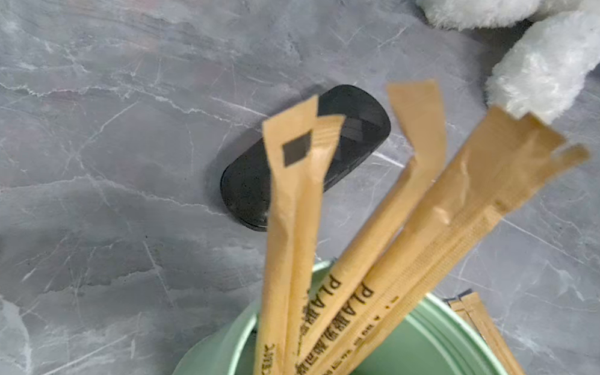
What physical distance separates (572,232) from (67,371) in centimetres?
43.4

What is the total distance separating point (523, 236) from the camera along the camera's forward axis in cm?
41.4

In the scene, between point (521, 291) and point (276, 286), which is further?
point (521, 291)

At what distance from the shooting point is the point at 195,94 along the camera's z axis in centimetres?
34.8

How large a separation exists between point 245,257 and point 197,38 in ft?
0.670

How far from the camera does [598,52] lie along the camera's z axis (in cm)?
45.3

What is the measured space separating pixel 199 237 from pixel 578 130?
0.409m

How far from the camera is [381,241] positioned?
0.124 m

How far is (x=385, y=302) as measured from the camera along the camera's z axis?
0.130 meters

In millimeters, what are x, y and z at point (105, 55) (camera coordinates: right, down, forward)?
(-171, -110, 330)

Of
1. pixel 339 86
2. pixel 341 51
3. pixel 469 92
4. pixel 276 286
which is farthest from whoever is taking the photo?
pixel 469 92

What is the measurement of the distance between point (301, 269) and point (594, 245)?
41.2 centimetres

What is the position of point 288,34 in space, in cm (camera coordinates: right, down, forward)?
(-1.6, -14.2, 42.2)

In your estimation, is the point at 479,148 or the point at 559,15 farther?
the point at 559,15

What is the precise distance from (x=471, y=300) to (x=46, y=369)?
319 millimetres

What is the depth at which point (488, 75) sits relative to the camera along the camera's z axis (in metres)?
0.495

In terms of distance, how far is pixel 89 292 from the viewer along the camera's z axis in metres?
0.245

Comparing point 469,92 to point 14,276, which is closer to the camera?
point 14,276

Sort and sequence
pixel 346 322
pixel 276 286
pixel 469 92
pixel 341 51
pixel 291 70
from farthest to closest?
pixel 469 92, pixel 341 51, pixel 291 70, pixel 346 322, pixel 276 286

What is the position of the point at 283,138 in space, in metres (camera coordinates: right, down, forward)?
(-0.005, -0.011, 0.098)

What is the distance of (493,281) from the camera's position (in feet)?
1.249

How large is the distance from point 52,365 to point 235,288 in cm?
13.1

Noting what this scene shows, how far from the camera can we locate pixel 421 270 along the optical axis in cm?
12.8
